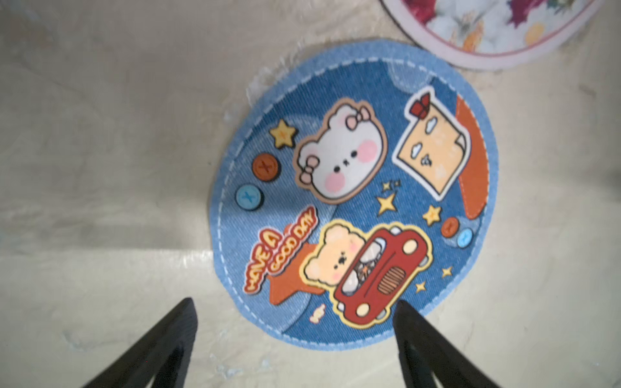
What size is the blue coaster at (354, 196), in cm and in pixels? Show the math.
Real span ≈ 17.7 cm
Opposite edges: (261, 328), (449, 66)
Span in pixels = √((449 - 261)² + (328 - 66)²) = 322 px
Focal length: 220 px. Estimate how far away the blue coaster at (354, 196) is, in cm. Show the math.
Depth = focal length · real span / span in pixels = 220 · 17.7 / 322 = 12.1 cm
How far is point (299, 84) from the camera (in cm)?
10.2
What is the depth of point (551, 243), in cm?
16.8
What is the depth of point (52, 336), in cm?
11.3
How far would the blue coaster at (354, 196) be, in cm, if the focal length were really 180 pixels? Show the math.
Depth = focal length · real span / span in pixels = 180 · 17.7 / 322 = 9.9 cm
